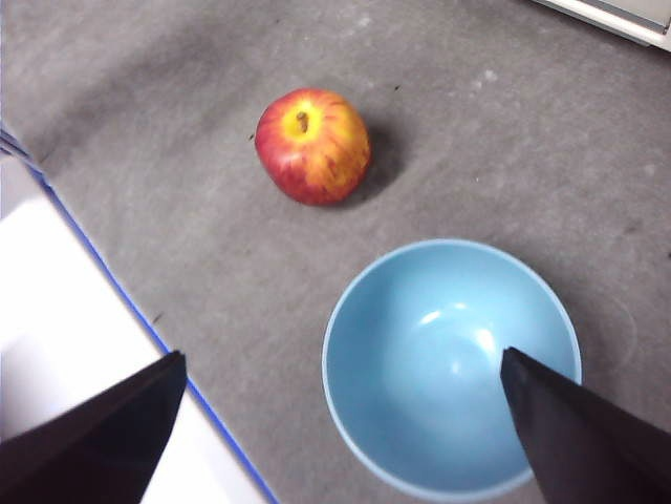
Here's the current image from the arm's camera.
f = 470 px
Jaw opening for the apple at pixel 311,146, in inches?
I'd estimate 2.7in.

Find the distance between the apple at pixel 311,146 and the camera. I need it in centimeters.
Maybe 29.6cm.

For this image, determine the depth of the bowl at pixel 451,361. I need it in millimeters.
The camera is 277mm from the bowl at pixel 451,361.

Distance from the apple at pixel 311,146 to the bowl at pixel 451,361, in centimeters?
~15.5cm

